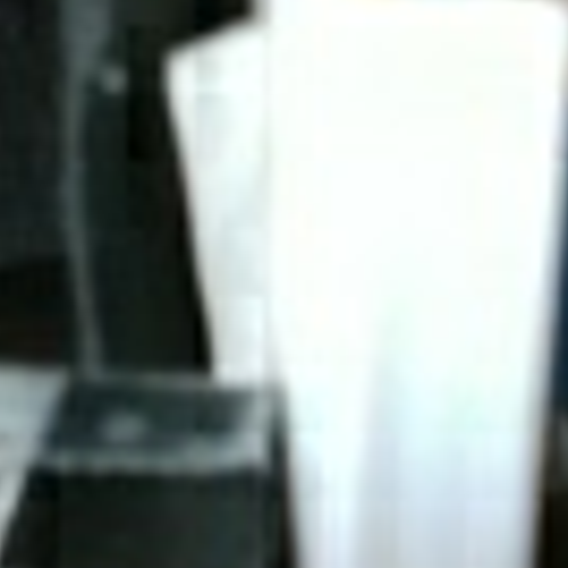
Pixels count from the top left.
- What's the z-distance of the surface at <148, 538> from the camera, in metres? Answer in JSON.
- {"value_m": 0.062}
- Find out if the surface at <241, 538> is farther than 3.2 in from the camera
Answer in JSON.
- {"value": false}
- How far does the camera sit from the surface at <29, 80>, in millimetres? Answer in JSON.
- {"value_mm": 252}
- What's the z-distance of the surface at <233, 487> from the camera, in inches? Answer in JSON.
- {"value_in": 2.5}
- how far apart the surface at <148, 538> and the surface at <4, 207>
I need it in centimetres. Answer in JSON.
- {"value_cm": 21.0}
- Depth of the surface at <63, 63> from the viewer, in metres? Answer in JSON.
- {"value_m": 0.234}
